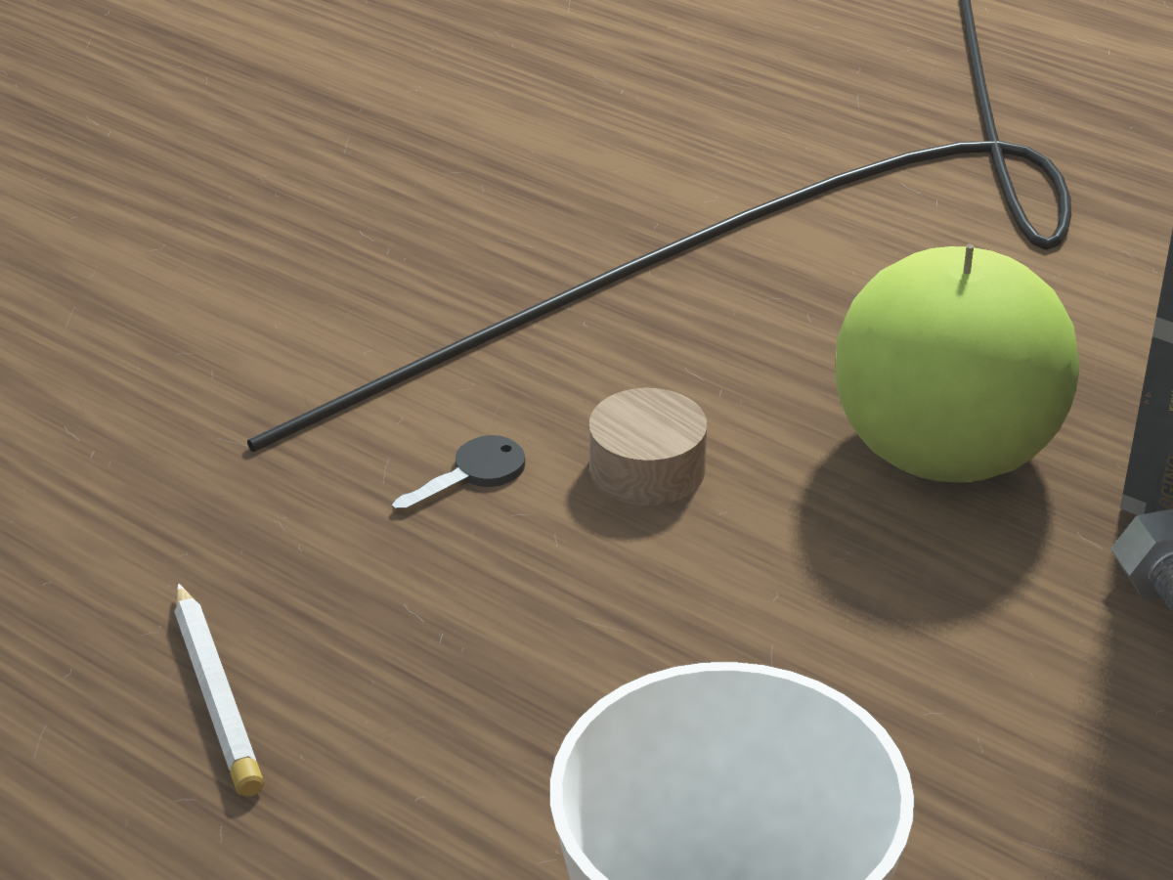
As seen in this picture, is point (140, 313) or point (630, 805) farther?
point (140, 313)

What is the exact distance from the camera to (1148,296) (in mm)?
835

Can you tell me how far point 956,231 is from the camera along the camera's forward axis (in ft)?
2.864

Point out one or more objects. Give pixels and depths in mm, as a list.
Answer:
- pencil (218, 696): 657 mm
- cylinder (647, 446): 732 mm

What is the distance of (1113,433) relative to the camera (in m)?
0.768

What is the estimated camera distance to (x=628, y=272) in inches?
33.34

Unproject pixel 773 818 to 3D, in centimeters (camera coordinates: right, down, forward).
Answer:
(5.0, 10.2, 57.9)

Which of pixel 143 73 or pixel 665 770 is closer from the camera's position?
pixel 665 770

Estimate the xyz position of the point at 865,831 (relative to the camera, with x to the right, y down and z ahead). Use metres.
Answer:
(0.072, 0.100, 0.551)

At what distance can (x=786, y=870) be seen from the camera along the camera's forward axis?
0.584 m

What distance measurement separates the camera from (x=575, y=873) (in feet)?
1.694

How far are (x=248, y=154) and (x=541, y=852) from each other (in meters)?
0.413

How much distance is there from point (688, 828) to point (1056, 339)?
0.225 meters

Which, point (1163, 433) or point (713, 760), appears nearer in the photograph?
point (713, 760)

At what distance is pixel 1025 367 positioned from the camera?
700 mm

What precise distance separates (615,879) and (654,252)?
34.1 centimetres

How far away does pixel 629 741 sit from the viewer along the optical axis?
1.838 ft

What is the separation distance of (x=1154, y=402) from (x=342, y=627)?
27.4 centimetres
